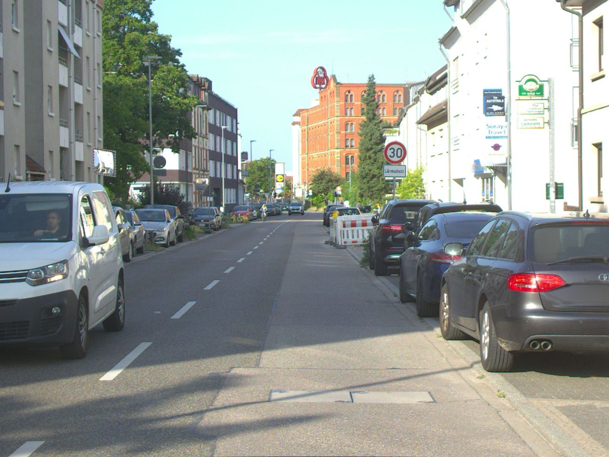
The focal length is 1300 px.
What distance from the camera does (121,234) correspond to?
1398cm

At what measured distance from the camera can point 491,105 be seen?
54.3m

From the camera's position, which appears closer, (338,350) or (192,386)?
(192,386)

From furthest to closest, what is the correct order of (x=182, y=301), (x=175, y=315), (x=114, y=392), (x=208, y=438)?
(x=182, y=301) > (x=175, y=315) > (x=114, y=392) > (x=208, y=438)

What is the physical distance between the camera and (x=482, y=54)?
5535 centimetres

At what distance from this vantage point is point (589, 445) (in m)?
8.22

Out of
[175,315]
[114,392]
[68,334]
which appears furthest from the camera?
[175,315]

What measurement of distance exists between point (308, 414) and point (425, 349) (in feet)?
14.8

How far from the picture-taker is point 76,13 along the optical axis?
59.1 metres

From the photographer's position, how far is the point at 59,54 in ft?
180

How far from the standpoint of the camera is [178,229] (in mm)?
48810

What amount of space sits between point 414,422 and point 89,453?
2.30 m

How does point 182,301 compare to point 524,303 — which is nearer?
point 524,303

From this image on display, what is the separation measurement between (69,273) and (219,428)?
15.3 ft

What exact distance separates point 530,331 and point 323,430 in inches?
117

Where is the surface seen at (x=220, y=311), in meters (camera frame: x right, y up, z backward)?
(-1.17, -1.15, -18.17)

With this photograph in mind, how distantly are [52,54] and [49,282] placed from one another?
1696 inches

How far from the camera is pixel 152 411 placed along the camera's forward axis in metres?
9.57

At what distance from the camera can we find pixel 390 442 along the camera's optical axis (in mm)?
8232

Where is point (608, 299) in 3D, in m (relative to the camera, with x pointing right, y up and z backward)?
(2.50, -0.58, -10.74)

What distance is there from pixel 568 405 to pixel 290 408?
207 centimetres

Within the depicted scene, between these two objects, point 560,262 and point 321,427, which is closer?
point 321,427

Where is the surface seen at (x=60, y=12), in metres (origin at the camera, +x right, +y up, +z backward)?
(-10.41, 9.14, -55.60)
